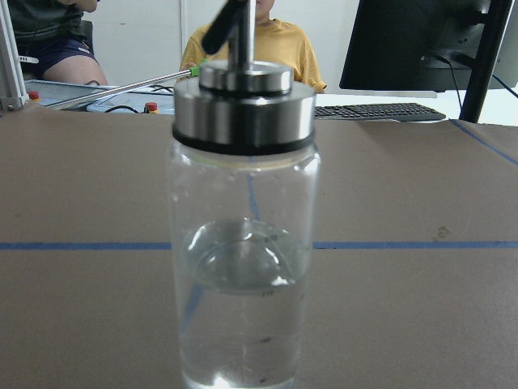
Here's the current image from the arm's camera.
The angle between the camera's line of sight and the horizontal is 28°.
